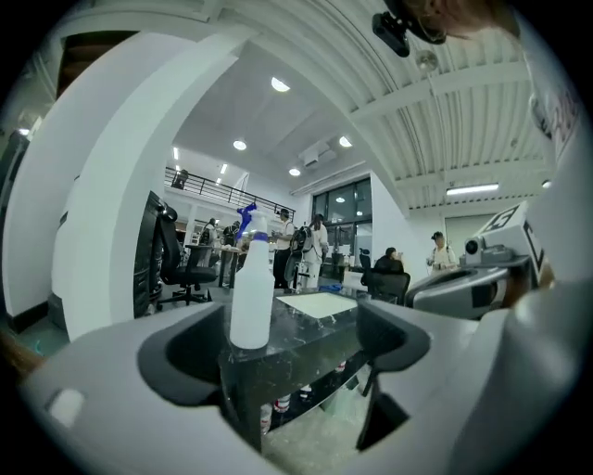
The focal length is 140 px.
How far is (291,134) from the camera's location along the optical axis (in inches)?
162.06

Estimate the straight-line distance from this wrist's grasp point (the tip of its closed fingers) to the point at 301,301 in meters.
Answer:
0.528

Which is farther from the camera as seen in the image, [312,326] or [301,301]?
[301,301]

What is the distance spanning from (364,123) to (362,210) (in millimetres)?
4175

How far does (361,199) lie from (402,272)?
4.520 meters

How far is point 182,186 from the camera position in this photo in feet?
13.519

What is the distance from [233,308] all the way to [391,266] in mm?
1646

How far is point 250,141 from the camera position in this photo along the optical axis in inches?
171.77

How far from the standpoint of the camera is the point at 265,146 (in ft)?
15.140

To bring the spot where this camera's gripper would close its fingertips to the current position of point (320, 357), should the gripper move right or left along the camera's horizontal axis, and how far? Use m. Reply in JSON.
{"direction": "right", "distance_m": 0.045}

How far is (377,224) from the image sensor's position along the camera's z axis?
4.283 metres

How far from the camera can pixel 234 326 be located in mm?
221

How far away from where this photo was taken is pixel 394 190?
237.1 centimetres

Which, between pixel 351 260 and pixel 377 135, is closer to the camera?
pixel 377 135

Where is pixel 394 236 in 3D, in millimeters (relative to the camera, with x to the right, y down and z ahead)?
(3041, -22, 3831)

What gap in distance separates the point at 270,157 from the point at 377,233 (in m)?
5.041

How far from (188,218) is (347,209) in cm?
615.9

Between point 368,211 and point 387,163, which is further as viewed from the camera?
point 368,211

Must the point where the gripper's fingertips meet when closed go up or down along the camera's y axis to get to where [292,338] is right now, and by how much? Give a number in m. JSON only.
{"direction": "down", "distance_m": 0.164}

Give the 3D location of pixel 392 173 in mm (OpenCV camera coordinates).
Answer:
(1800, -1197, 2188)

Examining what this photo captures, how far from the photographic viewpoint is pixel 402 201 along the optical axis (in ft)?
9.133

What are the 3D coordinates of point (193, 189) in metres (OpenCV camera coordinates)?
(-3.951, -1.809, 4.510)

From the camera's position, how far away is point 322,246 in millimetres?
2097

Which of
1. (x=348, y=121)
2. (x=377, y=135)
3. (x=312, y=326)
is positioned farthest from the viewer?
(x=377, y=135)

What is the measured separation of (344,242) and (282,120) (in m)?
4.871

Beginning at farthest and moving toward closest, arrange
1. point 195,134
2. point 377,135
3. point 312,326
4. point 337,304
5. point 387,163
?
point 195,134 > point 387,163 > point 377,135 > point 337,304 > point 312,326

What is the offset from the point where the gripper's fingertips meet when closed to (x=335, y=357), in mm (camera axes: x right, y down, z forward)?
(90, 247, 167)
